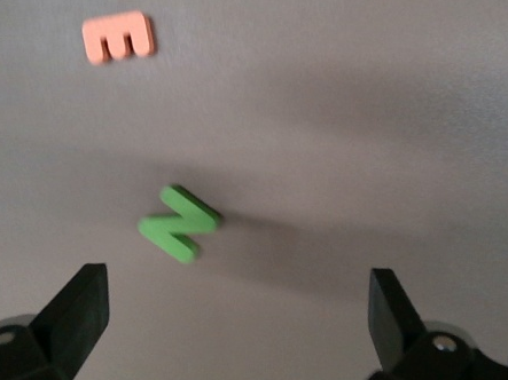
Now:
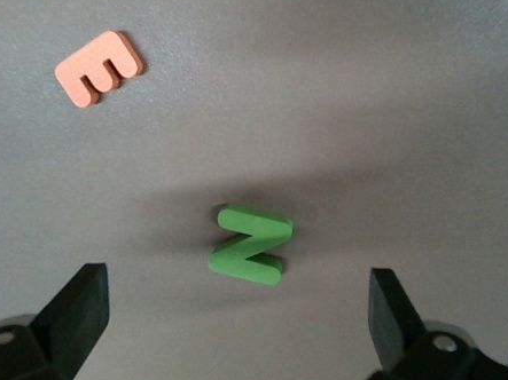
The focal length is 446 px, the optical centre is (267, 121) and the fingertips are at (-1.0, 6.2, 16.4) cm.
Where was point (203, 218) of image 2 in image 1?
[150, 186]
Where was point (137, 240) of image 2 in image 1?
[89, 185]
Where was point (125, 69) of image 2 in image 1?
[138, 46]
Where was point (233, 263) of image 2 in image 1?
[159, 233]
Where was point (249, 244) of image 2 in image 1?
[178, 223]
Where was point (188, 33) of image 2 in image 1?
[199, 40]
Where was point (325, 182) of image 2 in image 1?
[257, 199]
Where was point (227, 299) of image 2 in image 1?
[141, 260]
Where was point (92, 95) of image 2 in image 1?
[104, 55]
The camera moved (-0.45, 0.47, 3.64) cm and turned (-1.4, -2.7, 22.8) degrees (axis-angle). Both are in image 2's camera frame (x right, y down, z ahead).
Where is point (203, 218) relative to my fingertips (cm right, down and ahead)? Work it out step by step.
In image 1: (150, 186)
Lens distortion: small
Without the rotation = (150, 186) rotated by (1.4, 2.7, -22.8) degrees = (204, 210)
Shift in y = 210 - 218 = -8 px, too small to triangulate
Depth ~ 19.5 cm
Right of the camera = (x - centre x) * depth / focal length = (203 - 267) * 19.5 / 446 = -2.8 cm
Down from the camera = (y - centre y) * depth / focal length = (218 - 121) * 19.5 / 446 = 4.2 cm
From the fingertips = (right, down, depth) - fingertips = (-2.8, 4.2, 19.5) - (-1.0, 6.2, 16.4) = (-1.8, -2.0, 3.1) cm
If I closed now, would that point be between the fingertips? no
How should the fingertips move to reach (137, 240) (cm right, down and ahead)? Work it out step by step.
In image 1: (89, 185)
Lens distortion: small
Without the rotation = (89, 185) rotated by (1.4, 2.7, -22.8) degrees = (149, 232)
Shift in x = 149 - 137 = 12 px
Pixels from centre = 149 - 267 = -118 px
Depth = (focal length * move right - pixels from centre * move ahead) / shift = (446 * (-0.45) - (-118) * 3.64) / 12 = (-200.7 - (-429.52)) / 12 = 228.82 / 12 = 19.1 cm
Right of the camera = (x - centre x) * depth / focal length = (137 - 267) * 19.1 / 446 = -5.6 cm
Down from the camera = (y - centre y) * depth / focal length = (240 - 121) * 19.1 / 446 = 5.1 cm
From the fingertips = (right, down, depth) - fingertips = (-5.6, 5.1, 19.1) - (-1.0, 6.2, 16.4) = (-4.6, -1.1, 2.7) cm
If I closed now, would that point be between the fingertips? no
